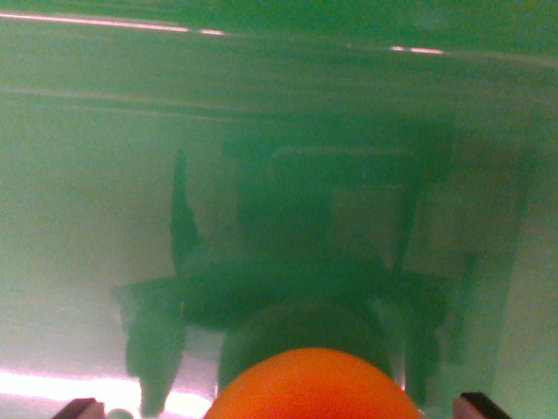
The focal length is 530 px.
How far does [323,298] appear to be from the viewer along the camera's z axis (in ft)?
0.514

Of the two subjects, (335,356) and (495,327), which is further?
(495,327)

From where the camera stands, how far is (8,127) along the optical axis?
152 millimetres

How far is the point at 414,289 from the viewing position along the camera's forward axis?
0.156 metres

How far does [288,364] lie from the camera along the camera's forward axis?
0.427 feet

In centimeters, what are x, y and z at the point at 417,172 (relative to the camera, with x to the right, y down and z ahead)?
(3.9, -1.2, 15.3)

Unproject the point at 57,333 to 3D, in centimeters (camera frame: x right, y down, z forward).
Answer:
(-6.6, 3.4, 15.8)

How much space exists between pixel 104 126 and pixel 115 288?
0.154ft

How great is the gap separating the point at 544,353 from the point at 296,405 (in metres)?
0.083

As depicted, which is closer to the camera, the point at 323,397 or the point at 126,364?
the point at 323,397

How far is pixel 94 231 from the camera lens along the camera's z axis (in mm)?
155

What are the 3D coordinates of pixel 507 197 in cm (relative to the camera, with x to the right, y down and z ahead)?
(6.5, -0.5, 15.4)

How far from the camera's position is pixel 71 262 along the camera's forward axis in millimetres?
156

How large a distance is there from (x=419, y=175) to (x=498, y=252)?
32mm

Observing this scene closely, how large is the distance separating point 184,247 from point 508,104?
0.101 metres

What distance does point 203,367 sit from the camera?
15.9 cm

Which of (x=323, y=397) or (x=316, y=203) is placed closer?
(x=323, y=397)

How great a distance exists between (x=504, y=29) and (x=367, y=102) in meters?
0.042

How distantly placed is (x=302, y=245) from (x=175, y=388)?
57mm

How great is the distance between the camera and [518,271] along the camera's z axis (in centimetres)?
15.6

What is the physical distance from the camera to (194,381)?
15.9 centimetres
